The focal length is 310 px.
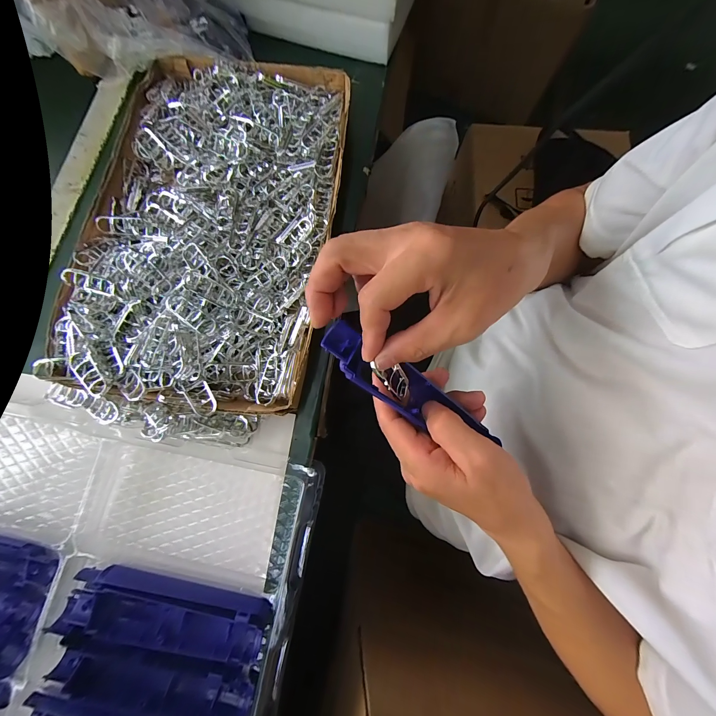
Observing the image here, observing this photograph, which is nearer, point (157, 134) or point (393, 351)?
point (393, 351)

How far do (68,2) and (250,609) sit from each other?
26.74 inches

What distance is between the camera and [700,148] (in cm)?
21.5

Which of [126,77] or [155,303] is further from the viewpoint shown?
[126,77]

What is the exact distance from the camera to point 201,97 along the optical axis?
0.39 m

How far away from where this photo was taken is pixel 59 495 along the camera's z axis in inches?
12.18

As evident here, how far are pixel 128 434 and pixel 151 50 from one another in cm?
45.7

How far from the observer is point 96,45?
1.278 ft

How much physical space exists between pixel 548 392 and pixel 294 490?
0.857 ft

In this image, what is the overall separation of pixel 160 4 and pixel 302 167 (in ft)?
1.02

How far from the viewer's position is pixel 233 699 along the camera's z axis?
0.27 m

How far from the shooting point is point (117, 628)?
0.27 meters

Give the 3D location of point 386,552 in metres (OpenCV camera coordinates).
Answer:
(0.067, 0.456, 0.725)

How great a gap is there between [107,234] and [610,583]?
581 mm

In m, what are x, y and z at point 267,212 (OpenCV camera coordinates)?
(-0.106, -0.171, 0.364)

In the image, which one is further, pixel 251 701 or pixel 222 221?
pixel 222 221

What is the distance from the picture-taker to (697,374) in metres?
0.20

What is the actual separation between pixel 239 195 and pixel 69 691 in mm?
486

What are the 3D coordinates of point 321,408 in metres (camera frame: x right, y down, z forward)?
(-0.041, 0.056, 0.343)

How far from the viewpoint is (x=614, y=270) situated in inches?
9.80

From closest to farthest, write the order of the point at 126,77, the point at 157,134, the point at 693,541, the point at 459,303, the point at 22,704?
the point at 459,303, the point at 693,541, the point at 22,704, the point at 157,134, the point at 126,77

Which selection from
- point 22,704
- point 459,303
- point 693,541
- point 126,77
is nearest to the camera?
point 459,303

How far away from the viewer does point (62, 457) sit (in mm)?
315
